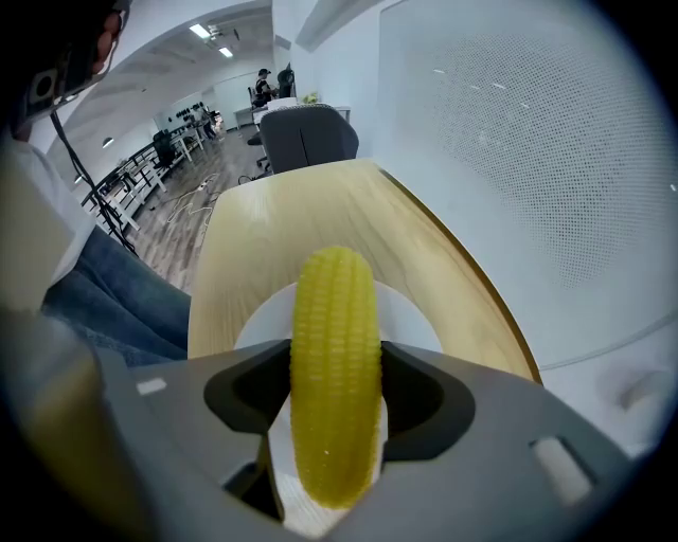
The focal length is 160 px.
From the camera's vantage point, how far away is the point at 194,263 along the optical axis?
1.196 metres

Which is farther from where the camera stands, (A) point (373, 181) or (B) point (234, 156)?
(B) point (234, 156)

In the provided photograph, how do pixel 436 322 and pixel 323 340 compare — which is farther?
pixel 436 322

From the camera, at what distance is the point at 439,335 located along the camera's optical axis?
0.113 metres

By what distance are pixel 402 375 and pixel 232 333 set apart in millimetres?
136

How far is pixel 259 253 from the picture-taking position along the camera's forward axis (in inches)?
6.58

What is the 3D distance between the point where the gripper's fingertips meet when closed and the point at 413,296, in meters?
0.082

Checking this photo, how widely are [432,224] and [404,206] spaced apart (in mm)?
46

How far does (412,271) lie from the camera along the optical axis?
5.81 inches

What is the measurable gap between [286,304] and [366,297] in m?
0.068

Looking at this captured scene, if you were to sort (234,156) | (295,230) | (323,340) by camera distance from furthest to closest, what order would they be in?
(234,156) > (295,230) > (323,340)

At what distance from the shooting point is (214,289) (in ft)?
0.473

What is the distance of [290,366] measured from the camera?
76mm

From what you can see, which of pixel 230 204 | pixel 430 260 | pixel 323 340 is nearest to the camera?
pixel 323 340

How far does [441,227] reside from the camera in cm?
17.8

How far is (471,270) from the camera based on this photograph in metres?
0.143

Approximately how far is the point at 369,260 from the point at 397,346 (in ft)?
0.306

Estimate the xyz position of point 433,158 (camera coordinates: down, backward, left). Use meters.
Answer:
(-0.113, -0.134, -0.100)

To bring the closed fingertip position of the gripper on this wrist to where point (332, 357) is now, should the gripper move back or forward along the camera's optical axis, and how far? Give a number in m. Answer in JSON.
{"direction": "back", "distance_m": 0.035}

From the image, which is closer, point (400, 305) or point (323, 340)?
point (323, 340)

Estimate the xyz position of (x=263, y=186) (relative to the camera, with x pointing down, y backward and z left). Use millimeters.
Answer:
(-141, -251, 134)

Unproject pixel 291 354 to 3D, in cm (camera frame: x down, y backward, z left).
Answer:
(4.7, -7.8, 2.5)

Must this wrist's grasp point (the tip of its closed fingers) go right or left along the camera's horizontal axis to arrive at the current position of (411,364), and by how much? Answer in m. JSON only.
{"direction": "right", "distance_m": 0.038}

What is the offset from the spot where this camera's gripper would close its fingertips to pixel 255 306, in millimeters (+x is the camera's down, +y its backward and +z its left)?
(-16, -27, 68)

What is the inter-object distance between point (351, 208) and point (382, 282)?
11.3cm

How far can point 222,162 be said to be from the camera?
98.35 inches
